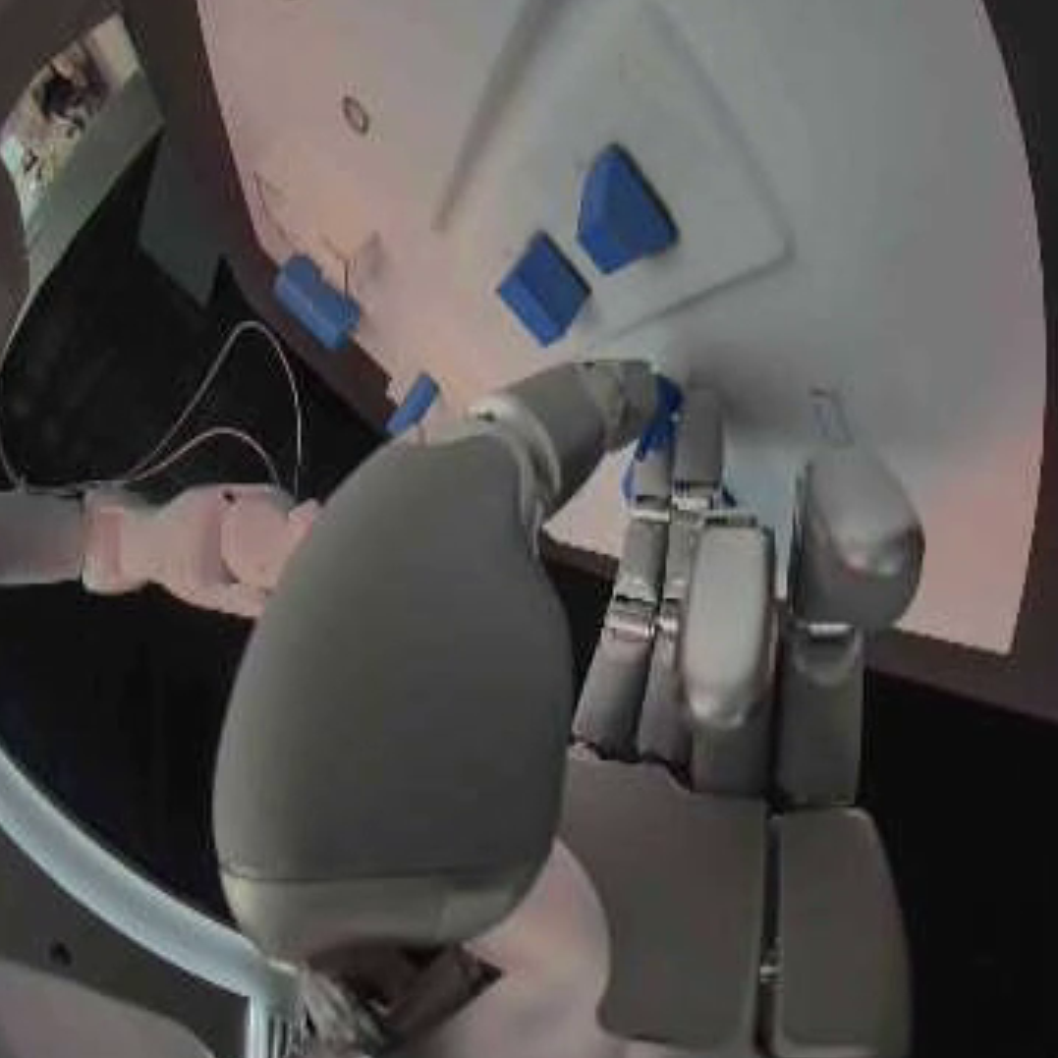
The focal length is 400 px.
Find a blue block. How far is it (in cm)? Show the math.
Location: (623, 222)
Endpoints: (588, 175), (645, 258)
Span in pixels = √((645 − 588)² + (258 − 175)²) = 101 px
True span ≈ 2.0 cm
Distance from the camera = focal length × true span ÷ span in pixels = 400 × 2.0 ÷ 101 = 7.9 cm
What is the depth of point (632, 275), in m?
0.100
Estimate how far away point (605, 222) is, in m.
0.074
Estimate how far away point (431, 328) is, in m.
0.216
